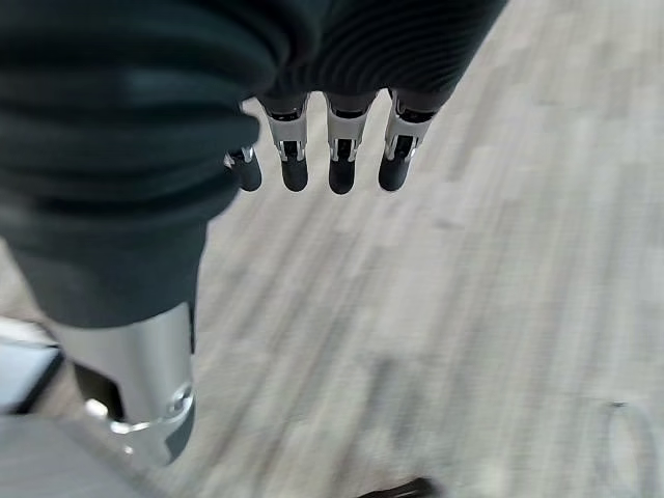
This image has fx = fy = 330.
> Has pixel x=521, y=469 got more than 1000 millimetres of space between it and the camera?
No.
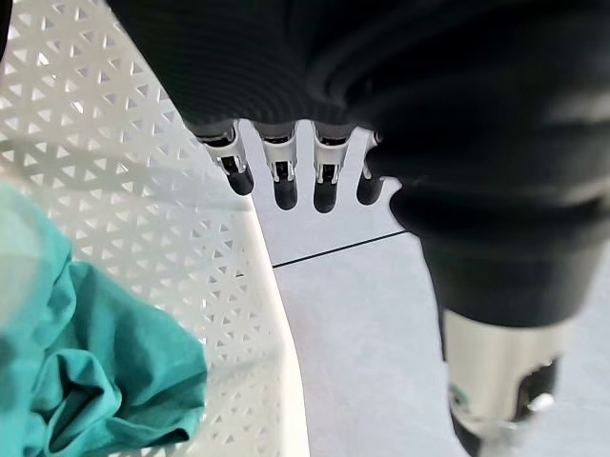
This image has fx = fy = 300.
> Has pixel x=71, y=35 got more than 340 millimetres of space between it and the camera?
No.
